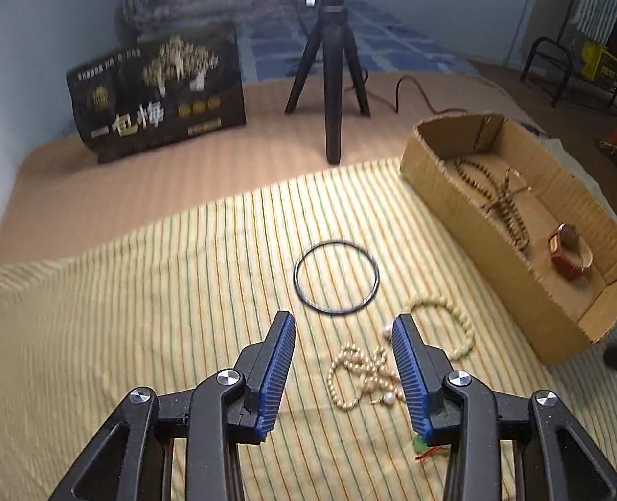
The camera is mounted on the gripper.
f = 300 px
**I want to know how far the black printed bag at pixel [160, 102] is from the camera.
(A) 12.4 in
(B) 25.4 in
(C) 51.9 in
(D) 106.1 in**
A

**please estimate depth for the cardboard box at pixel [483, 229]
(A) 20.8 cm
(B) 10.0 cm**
A

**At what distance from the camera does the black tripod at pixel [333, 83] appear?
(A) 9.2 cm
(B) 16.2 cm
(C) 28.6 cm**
C

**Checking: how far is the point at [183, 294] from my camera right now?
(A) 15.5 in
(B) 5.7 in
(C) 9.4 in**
C

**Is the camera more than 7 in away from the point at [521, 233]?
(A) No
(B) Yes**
B

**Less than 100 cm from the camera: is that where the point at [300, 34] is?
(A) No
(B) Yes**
B

